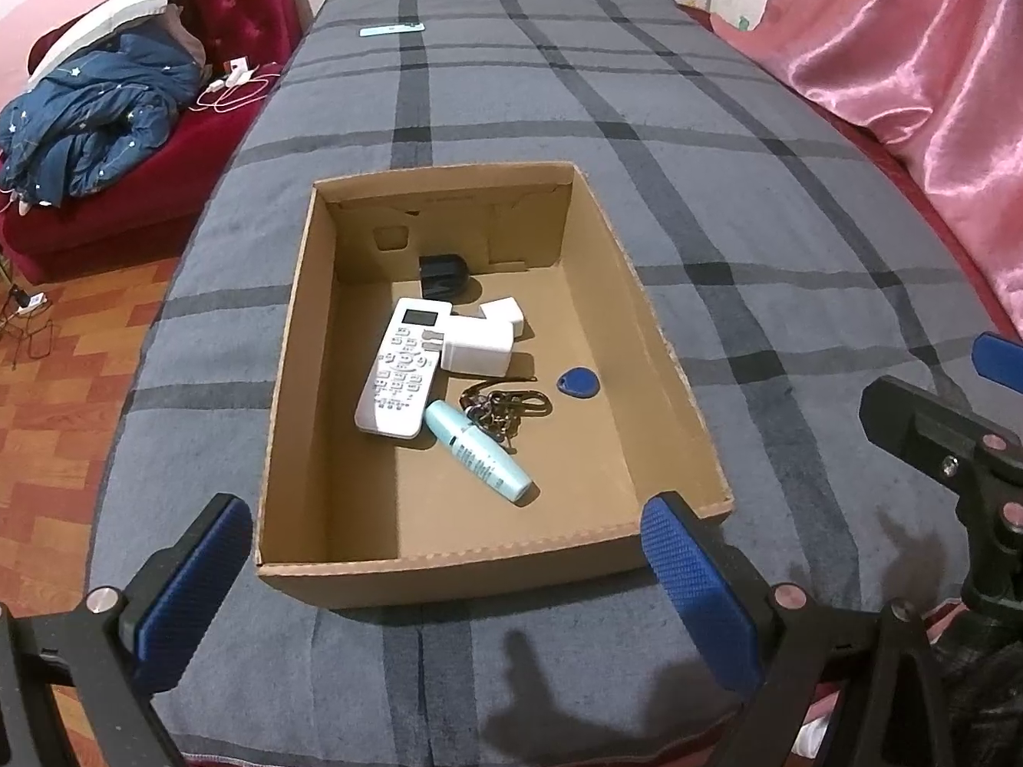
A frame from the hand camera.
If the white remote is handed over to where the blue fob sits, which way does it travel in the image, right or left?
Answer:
right
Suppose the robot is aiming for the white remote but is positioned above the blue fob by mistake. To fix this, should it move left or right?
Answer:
left
